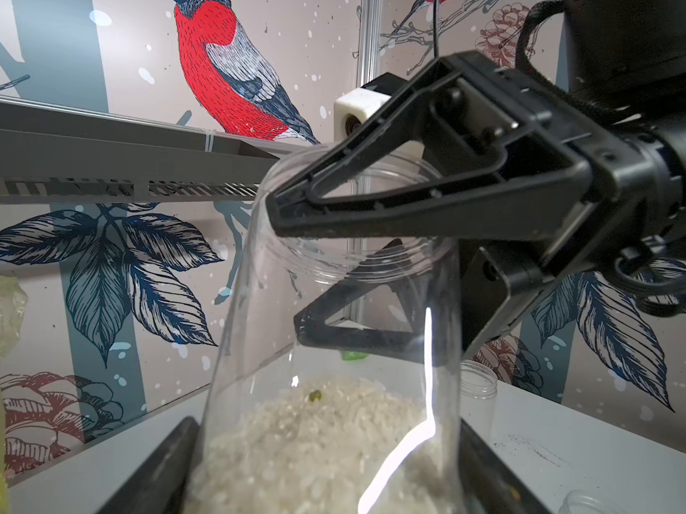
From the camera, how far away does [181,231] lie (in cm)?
52.3

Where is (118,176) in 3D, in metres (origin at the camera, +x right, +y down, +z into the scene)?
(-0.227, -0.076, 0.295)

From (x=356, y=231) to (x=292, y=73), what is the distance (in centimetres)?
67.9

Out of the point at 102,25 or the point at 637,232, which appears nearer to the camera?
the point at 637,232

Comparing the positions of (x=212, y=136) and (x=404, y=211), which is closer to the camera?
(x=404, y=211)

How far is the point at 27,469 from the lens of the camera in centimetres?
39.1

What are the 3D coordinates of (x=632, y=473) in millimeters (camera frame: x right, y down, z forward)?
(405, 285, 472)

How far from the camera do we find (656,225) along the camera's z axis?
0.127m

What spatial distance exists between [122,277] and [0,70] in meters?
0.273

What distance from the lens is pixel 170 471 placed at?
0.240ft

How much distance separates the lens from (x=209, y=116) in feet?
1.731

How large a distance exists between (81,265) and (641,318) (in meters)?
0.886

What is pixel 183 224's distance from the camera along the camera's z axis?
523mm

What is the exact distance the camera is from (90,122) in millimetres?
353

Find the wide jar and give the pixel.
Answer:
(334, 319)

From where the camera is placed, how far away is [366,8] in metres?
0.770

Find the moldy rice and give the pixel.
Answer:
(319, 453)

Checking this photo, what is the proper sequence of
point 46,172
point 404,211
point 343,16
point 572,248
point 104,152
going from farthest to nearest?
point 343,16 → point 104,152 → point 46,172 → point 572,248 → point 404,211

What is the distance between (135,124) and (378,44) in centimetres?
63.5
